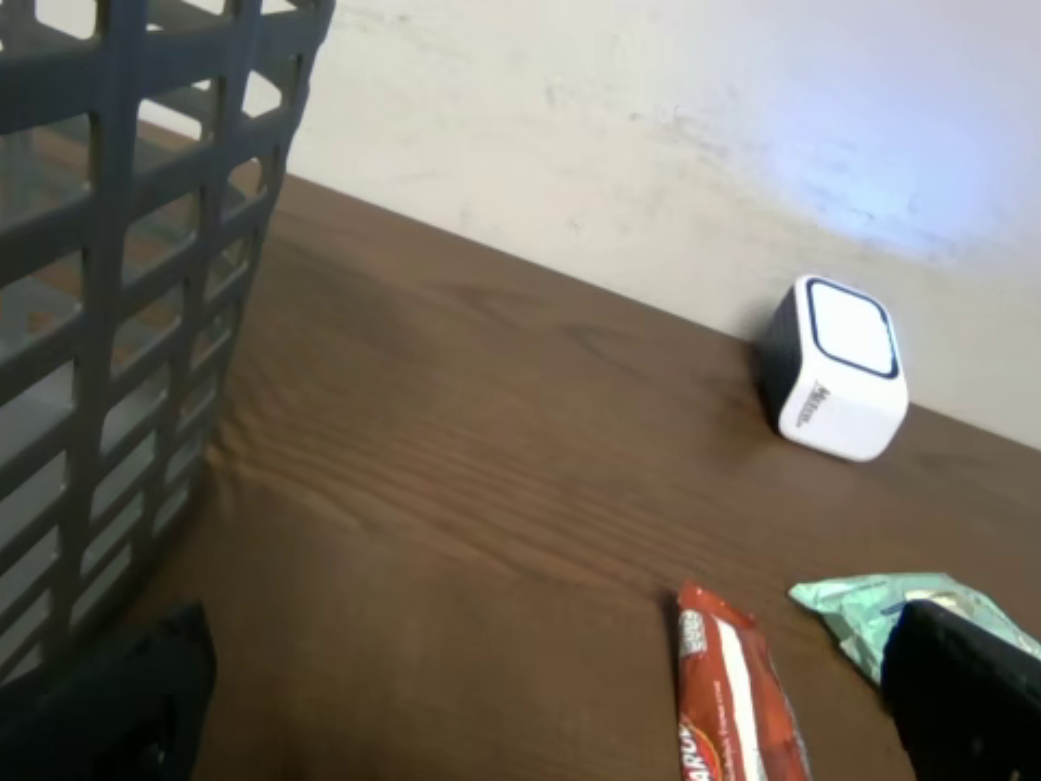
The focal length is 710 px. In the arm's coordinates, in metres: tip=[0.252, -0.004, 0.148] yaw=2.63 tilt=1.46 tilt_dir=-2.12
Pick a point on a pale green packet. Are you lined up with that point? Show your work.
Pale green packet: at (859, 604)
Where the gripper would land, going straight down: below the image
Offset right in the image ≈ 0.225 m
Offset up in the image ≈ 0.181 m
Image right, in the arm's axes = (cos(yaw), sin(yaw)) = (cos(2.63), sin(2.63)) = (-0.872, 0.490)
Image up, in the arm's axes = (-sin(yaw), cos(yaw)) = (-0.490, -0.872)
Move = offset right × image right + offset up × image up = 0.225 × (-0.872, 0.490) + 0.181 × (-0.490, -0.872) = (-0.285, -0.048) m
New position = tip + move = (0.252, -0.004) + (-0.285, -0.048) = (-0.033, -0.052) m
Length of the move = √((-0.285)² + (-0.048)²) = 0.289 m
Lined up (within 0.02 m)? 0.289 ≥ 0.02, so no
